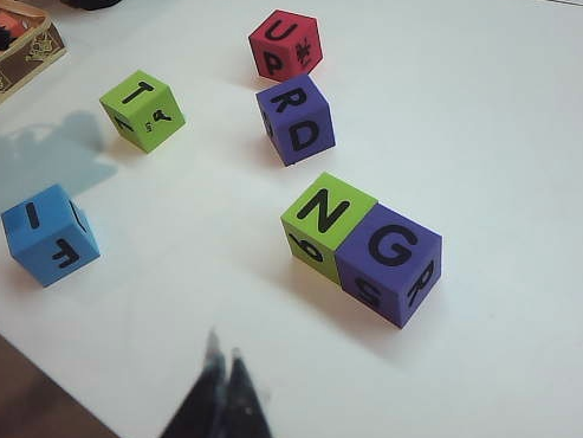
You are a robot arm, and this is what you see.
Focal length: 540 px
**Question:** would 440 mm of forward travel leave the gripper short of the blue block near x=50, y=237
**Answer:** no

**Question:** lateral delta fingertips to the blue block near x=50, y=237
(Unit: mm)
**Answer:** In the left-right direction, the blue block near x=50, y=237 is displaced from the claw by 173 mm to the left.

